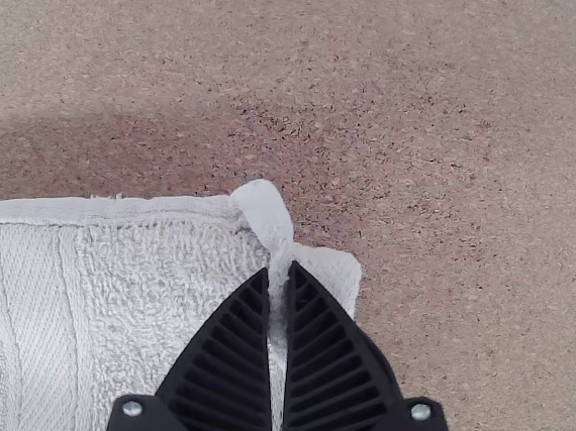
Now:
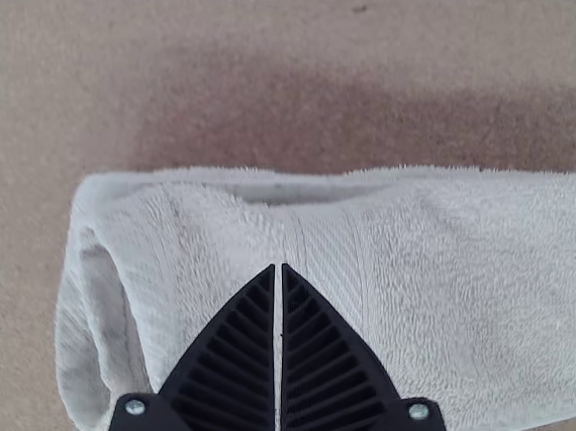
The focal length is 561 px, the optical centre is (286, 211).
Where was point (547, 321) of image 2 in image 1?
hidden
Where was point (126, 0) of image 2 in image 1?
out of view
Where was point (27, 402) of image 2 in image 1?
out of view
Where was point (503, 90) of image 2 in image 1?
[318, 22]
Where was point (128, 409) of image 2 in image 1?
on the gripper
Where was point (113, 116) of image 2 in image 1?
out of view
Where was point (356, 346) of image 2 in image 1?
on the gripper
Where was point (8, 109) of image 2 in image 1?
out of view
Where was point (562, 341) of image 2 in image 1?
hidden
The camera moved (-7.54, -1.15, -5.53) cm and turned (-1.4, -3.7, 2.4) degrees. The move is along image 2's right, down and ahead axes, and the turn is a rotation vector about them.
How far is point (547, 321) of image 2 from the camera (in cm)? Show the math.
Match in image 1: hidden, so can't triangulate
Estimated depth ~ 19.4 cm
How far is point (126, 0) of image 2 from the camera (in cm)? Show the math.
Match in image 1: out of view, so can't triangulate
Estimated depth ~ 22.9 cm
